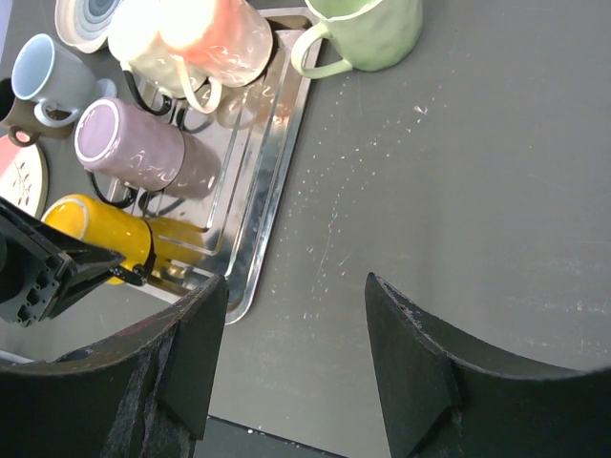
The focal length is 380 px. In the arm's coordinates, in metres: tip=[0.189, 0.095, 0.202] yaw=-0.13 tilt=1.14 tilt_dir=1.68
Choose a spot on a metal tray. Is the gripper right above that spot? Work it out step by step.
Metal tray: at (220, 233)
Where the gripper would land: (398, 298)
Gap right in the image ≈ -0.191 m
Gap up in the image ≈ 0.072 m
Image right, in the arm's axes = (cos(yaw), sin(yaw)) = (cos(-0.13), sin(-0.13)) = (0.992, -0.130)
Image up, in the arm's axes = (-sin(yaw), cos(yaw)) = (0.130, 0.992)
Move = gap right × image right + gap up × image up = -0.191 × (0.992, -0.130) + 0.072 × (0.130, 0.992) = (-0.180, 0.096) m
Target = tip + move = (0.189, 0.095) + (-0.180, 0.096) = (0.009, 0.191) m
Distance to move = √((-0.180)² + 0.096²) = 0.204 m
Lined up (within 0.02 m)? 0.204 ≥ 0.02, so no
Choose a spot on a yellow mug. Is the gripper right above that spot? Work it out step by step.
Yellow mug: at (92, 221)
Where the gripper would land: (398, 298)
Gap right in the image ≈ -0.288 m
Gap up in the image ≈ 0.075 m
Image right, in the arm's axes = (cos(yaw), sin(yaw)) = (cos(-0.13), sin(-0.13)) = (0.992, -0.130)
Image up, in the arm's axes = (-sin(yaw), cos(yaw)) = (0.130, 0.992)
Move = gap right × image right + gap up × image up = -0.288 × (0.992, -0.130) + 0.075 × (0.130, 0.992) = (-0.276, 0.112) m
Target = tip + move = (0.189, 0.095) + (-0.276, 0.112) = (-0.087, 0.207) m
Distance to move = √((-0.276)² + 0.112²) = 0.298 m
Lined up (within 0.02 m)? 0.298 ≥ 0.02, so no
